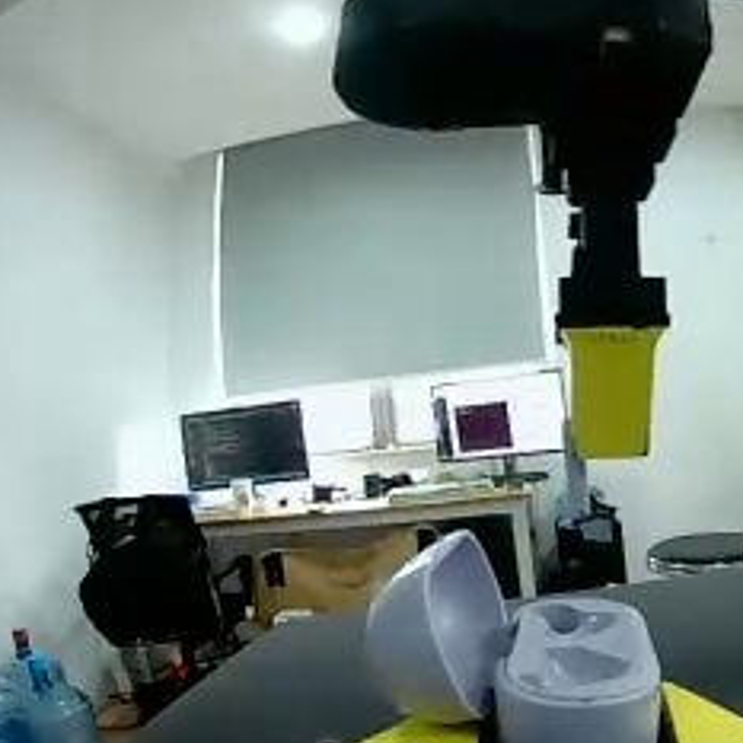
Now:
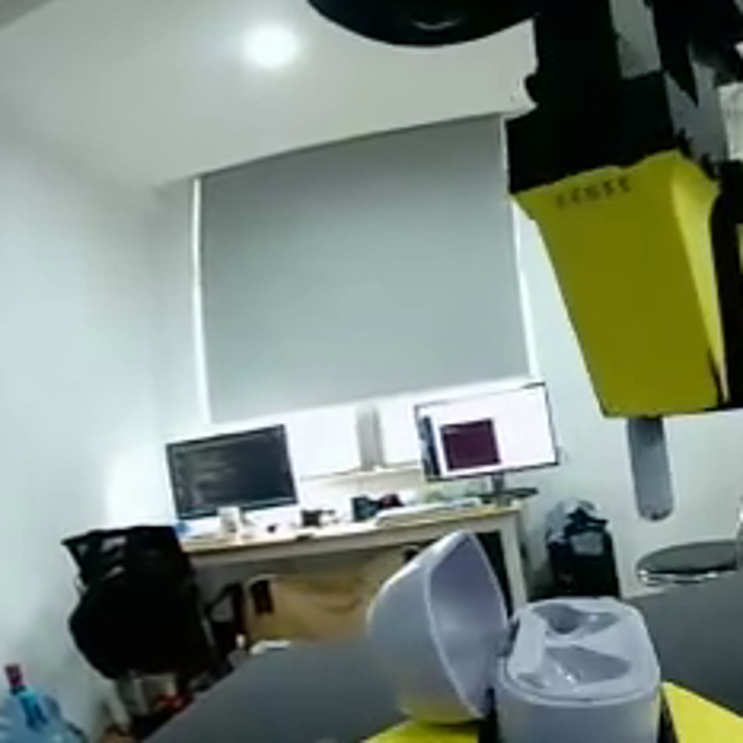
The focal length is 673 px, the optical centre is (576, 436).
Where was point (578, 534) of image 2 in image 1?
[588, 521]
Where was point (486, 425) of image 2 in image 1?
[499, 408]
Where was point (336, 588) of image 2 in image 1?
[347, 563]
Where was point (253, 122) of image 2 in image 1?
[279, 98]
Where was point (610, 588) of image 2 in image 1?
[618, 575]
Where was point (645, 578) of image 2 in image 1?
[654, 566]
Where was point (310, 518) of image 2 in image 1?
[322, 493]
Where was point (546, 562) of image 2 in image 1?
[555, 548]
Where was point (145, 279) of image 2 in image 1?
[163, 246]
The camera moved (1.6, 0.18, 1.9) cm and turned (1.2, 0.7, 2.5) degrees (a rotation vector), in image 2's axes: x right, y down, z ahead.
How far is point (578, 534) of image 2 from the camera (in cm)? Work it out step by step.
In image 1: (588, 521)
Lens distortion: small
With the camera's turn undone = (588, 521) rotated by (-1.2, -0.7, -2.5) degrees = (584, 535)
Shift in x = 584 - 578 = 6 px, too small to triangulate
Estimated depth ≈ 251.7 cm
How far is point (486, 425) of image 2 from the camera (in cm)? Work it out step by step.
In image 1: (499, 408)
Lens distortion: small
With the camera's turn undone = (499, 408) rotated by (-1.2, -0.7, -2.5) degrees = (490, 426)
Shift in x = 490 - 486 = 4 px, too small to triangulate
Estimated depth ≈ 270.0 cm
